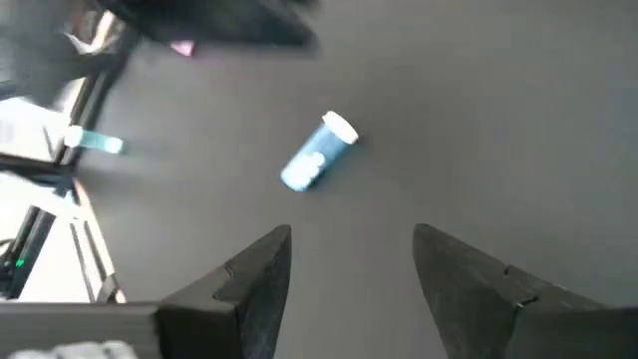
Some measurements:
**How far back from the lens is pixel (341, 42)? [cm]**
27.3 centimeters

**Pixel (282, 180) nearer to the lens than pixel (554, 99)?**
nope

**Compare the depth of pixel (410, 309) and pixel (317, 18); which is closer to the camera?**
pixel (410, 309)

**I need to know which of pixel (134, 103) and pixel (376, 74) is farther from the camera.**
pixel (134, 103)

